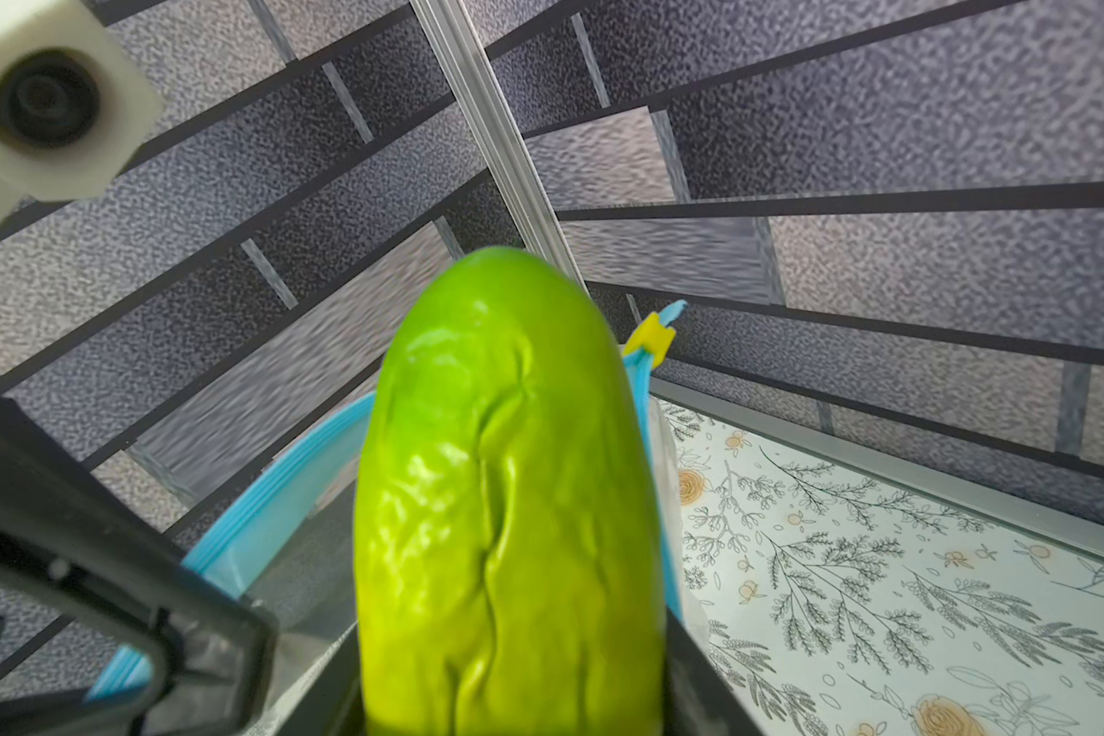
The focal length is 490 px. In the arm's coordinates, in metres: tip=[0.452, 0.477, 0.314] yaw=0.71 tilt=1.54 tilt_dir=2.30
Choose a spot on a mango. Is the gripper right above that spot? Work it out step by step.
Mango: pixel (508, 512)
Where the gripper would land: (512, 626)
Error right in the image ≈ 0.016 m
Error up in the image ≈ -0.010 m (measured parallel to the ground, though from here the point appears above the landing spot)
Image right, in the arm's axes = (cos(yaw), sin(yaw)) = (cos(0.71), sin(0.71)) = (0.758, 0.652)
Image up, in the arm's axes = (-sin(yaw), cos(yaw)) = (-0.652, 0.758)
Move = error right × image right + error up × image up = 0.016 × (0.758, 0.652) + (-0.010) × (-0.652, 0.758) = (0.019, 0.003) m
Goal = tip + move = (0.452, 0.477) + (0.019, 0.003) = (0.471, 0.480) m
Distance to move = √(0.019² + 0.003²) = 0.019 m
Lined up (within 0.02 m)? 0.019 < 0.02, so yes
